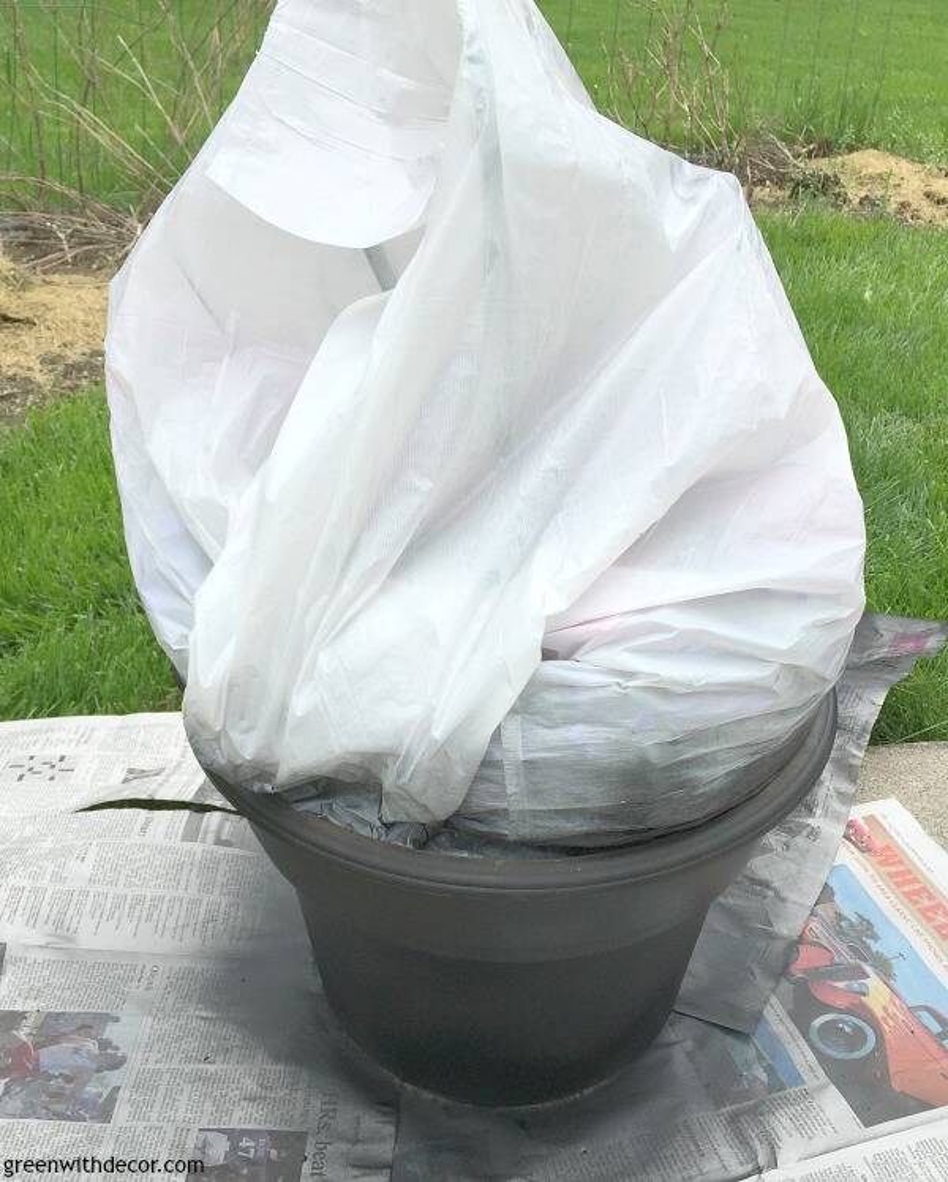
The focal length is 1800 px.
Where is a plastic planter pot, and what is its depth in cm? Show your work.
Position in the image: (514, 942)
Opposite edges: (324, 971), (808, 790)
Span in pixels = sqrt((808 - 324)^2 + (971 - 790)^2) = 517 px
True span: about 30.0 cm
Distance from the camera = focal length * true span / span in pixels = 1800 * 30.0 / 517 = 104.4 cm
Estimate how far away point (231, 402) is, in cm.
110.5
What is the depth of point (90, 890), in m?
1.30
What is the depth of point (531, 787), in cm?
95.9
